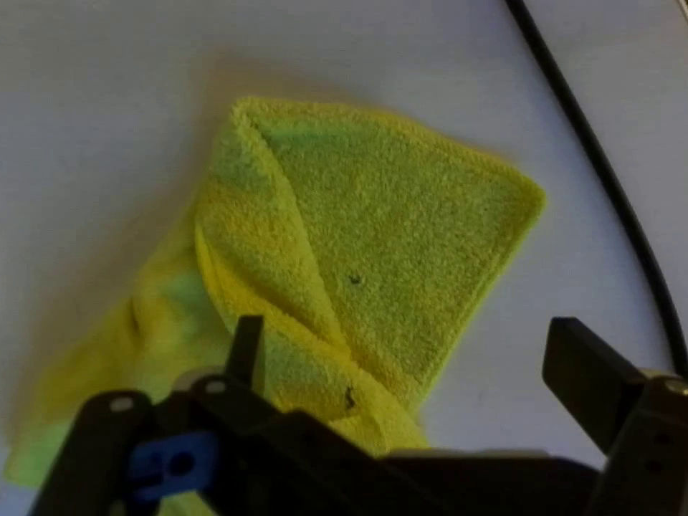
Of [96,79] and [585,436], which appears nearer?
[585,436]

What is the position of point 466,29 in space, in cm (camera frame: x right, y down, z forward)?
(5.4, -10.2, 23.9)

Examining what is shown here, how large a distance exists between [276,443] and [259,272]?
0.529 feet

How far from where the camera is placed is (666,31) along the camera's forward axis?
0.720ft

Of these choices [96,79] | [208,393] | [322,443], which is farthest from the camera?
[96,79]

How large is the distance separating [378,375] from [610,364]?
0.137m

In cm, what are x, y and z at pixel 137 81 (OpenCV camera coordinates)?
(-11.1, -9.5, 27.5)

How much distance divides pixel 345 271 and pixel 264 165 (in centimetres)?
6.4

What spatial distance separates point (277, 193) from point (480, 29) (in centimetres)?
11.6

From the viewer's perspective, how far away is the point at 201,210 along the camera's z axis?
255 mm

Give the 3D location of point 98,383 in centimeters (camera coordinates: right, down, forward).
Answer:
(-12.6, 6.4, 26.1)

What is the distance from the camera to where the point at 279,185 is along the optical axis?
0.816 ft

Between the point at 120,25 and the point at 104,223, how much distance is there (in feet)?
0.351

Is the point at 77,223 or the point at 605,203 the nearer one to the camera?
the point at 605,203

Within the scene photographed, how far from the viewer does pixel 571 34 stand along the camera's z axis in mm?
227

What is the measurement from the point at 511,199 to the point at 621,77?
2.54 inches

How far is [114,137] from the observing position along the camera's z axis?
0.926 feet

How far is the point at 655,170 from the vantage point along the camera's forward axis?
0.227 metres

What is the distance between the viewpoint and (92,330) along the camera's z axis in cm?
30.2

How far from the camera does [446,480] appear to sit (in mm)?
90

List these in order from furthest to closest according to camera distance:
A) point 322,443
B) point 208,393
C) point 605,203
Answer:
point 605,203
point 208,393
point 322,443

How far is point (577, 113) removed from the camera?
0.230m

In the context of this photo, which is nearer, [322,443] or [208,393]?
[322,443]
